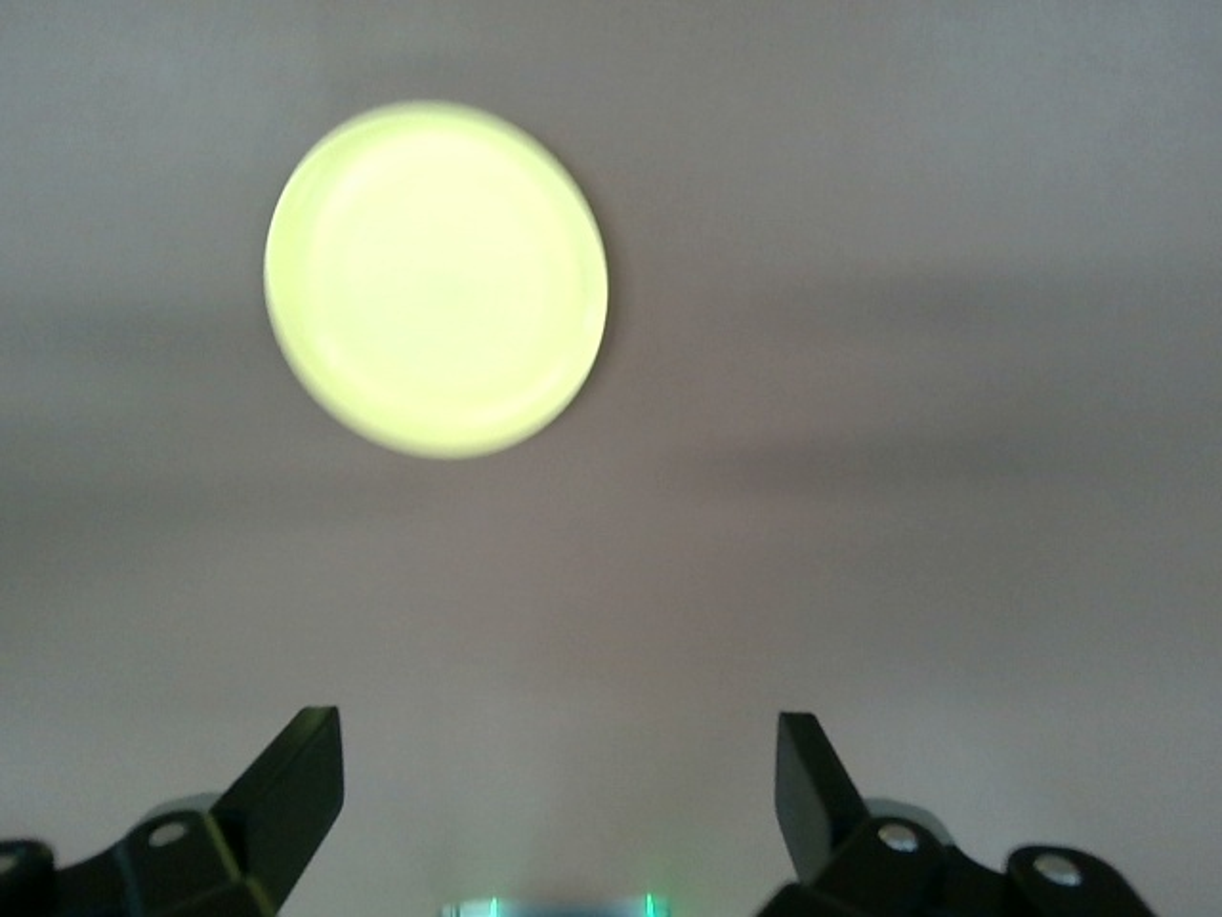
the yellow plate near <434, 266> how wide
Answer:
7.3 inches
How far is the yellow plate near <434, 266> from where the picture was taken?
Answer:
16.2 inches
